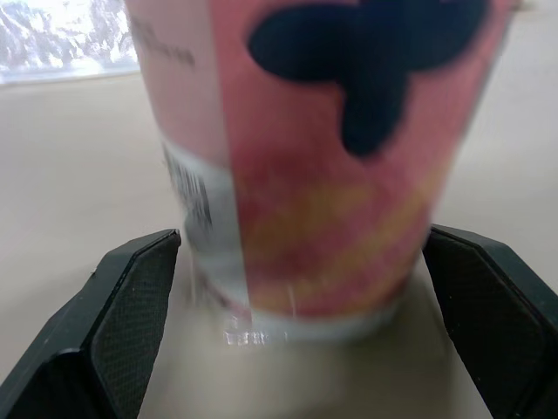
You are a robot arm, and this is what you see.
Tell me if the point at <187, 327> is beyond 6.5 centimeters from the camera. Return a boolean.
True
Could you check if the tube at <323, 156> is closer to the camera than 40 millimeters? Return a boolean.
False
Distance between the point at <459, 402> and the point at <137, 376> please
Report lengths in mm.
~70 millimeters
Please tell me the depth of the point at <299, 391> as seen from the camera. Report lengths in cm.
~7.9 centimeters
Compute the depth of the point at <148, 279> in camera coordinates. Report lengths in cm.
~7.7 centimeters
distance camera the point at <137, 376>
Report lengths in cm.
~6.8 centimeters
